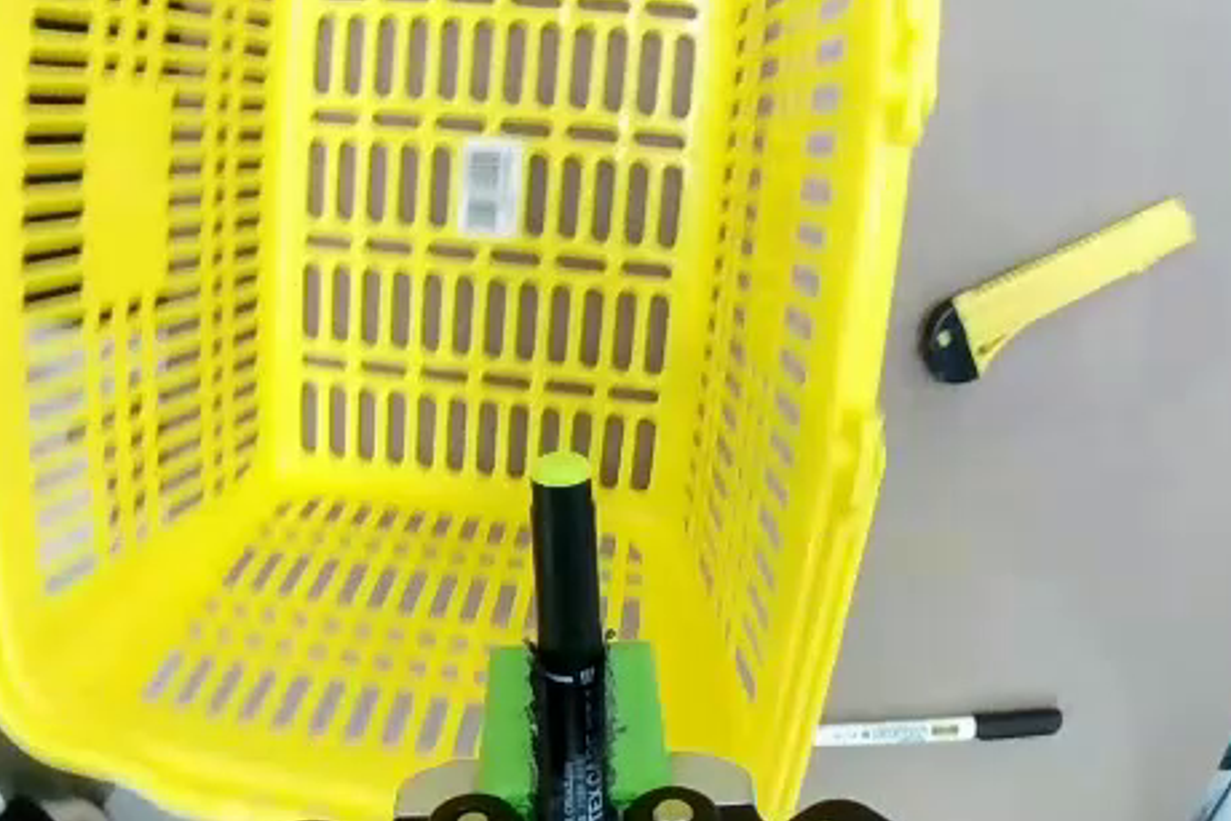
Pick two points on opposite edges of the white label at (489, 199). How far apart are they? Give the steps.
True span ≈ 4.1 cm
Endpoints: (489, 140), (489, 236)
Span in the image = 236 − 140 = 96 px
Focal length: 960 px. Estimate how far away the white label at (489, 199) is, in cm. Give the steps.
Distance = focal length × true span / span in the image = 960 × 4.1 / 96 = 41.0 cm
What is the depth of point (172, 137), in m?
0.33
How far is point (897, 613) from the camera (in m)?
0.44
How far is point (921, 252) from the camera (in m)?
0.39
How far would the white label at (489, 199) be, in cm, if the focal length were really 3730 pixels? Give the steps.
Distance = focal length × true span / span in the image = 3730 × 4.1 / 96 = 159.3 cm
